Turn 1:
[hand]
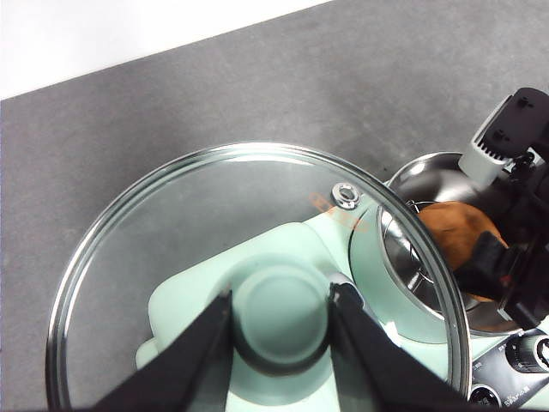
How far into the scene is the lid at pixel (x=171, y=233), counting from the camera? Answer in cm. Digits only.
43.6

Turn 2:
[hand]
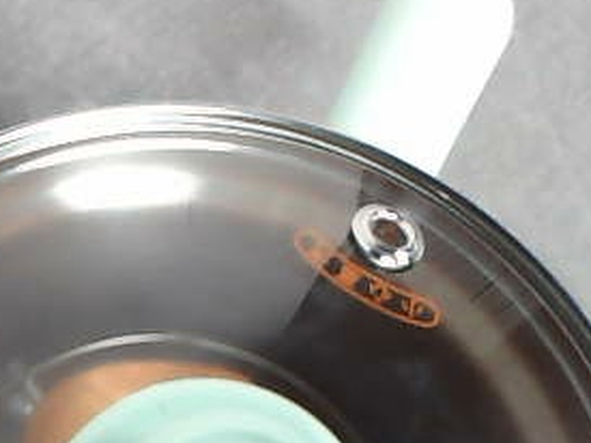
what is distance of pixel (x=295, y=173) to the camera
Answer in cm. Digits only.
18.0

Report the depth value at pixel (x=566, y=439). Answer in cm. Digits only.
17.2

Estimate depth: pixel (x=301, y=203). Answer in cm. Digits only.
18.0

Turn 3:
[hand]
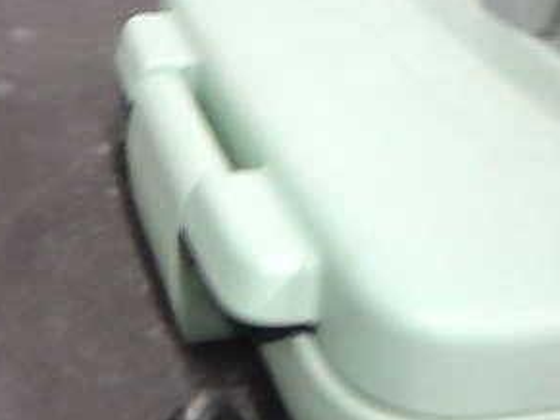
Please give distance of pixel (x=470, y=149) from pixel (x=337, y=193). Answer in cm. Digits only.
5.5

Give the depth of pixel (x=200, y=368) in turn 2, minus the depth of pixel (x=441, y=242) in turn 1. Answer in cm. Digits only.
-15.0

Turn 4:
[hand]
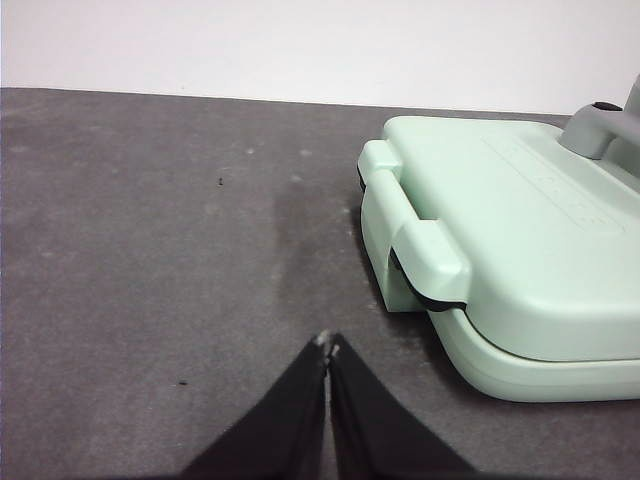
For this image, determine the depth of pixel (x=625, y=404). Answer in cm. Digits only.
26.3

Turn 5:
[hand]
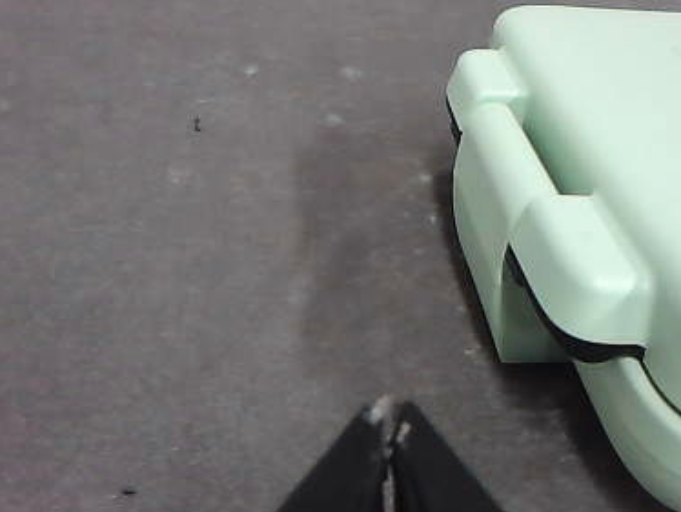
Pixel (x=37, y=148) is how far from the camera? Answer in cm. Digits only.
42.0

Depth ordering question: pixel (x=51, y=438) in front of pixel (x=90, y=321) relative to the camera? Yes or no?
Yes

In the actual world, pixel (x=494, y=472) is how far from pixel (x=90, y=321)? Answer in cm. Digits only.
15.8

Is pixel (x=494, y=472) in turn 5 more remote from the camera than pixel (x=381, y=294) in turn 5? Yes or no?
No

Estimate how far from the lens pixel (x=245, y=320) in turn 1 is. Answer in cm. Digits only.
10.6

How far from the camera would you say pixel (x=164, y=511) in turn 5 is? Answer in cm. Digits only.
25.0

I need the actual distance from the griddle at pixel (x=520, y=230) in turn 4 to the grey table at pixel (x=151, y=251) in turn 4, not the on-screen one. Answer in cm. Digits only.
25.7

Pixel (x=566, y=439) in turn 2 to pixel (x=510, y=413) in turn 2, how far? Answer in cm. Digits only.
1.0

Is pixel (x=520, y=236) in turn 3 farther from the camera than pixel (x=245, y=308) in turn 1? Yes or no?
Yes

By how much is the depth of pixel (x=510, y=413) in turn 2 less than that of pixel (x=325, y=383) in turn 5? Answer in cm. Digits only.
12.2

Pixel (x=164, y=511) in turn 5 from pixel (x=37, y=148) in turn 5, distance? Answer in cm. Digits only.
23.5

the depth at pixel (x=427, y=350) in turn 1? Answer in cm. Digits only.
35.9

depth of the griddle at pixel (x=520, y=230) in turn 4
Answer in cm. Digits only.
24.3

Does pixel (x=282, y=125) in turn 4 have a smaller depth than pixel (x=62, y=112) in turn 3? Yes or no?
No

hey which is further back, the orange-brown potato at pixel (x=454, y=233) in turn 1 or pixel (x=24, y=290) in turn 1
pixel (x=24, y=290) in turn 1

